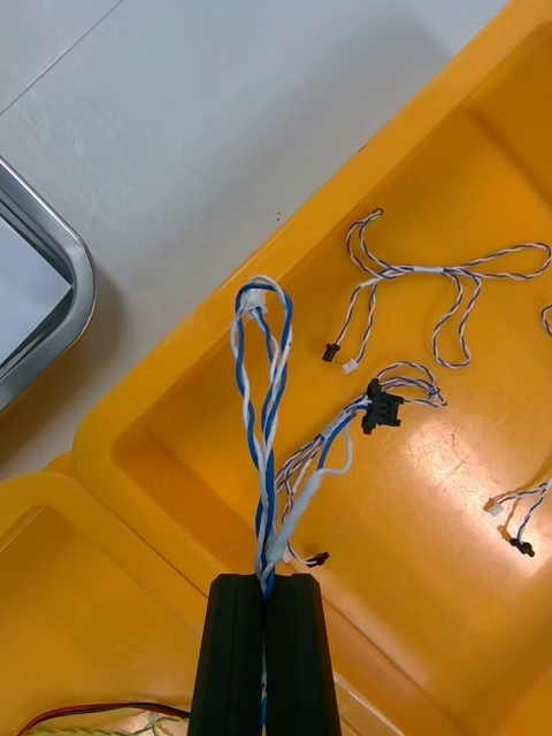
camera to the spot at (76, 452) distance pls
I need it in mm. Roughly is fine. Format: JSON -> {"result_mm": 188}
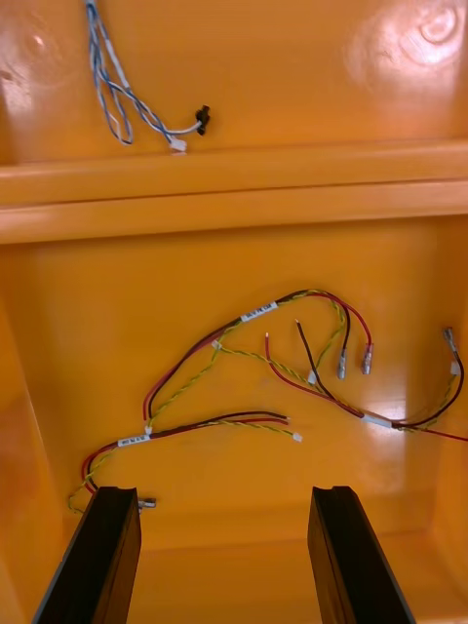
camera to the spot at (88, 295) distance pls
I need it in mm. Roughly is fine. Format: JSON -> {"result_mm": 240}
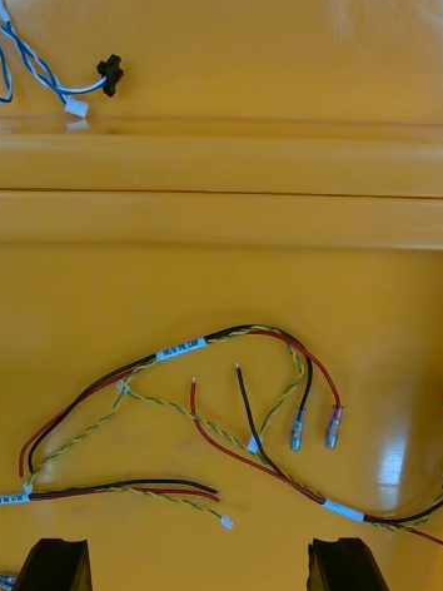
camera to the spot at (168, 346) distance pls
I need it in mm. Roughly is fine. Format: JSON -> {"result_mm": 226}
